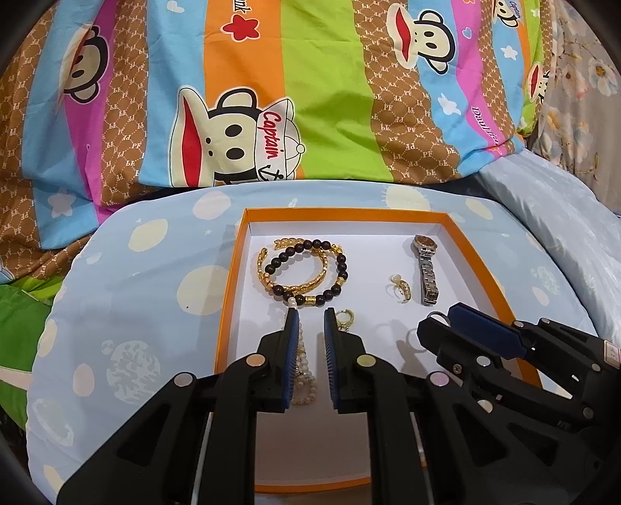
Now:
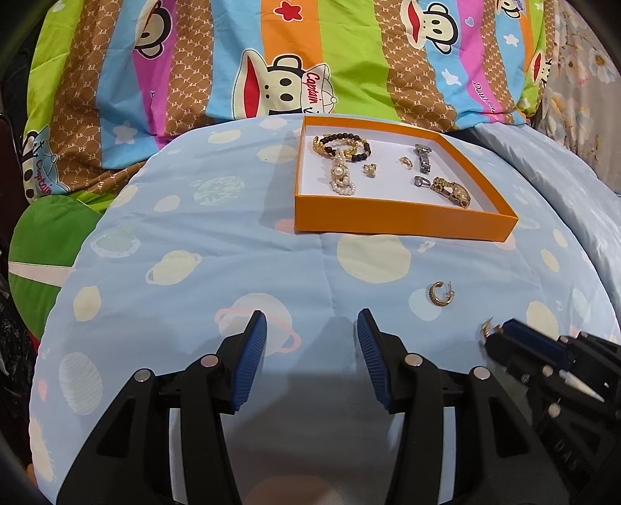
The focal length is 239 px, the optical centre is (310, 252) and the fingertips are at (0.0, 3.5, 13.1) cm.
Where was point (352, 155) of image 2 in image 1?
[317, 295]
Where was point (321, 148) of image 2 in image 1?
[267, 282]
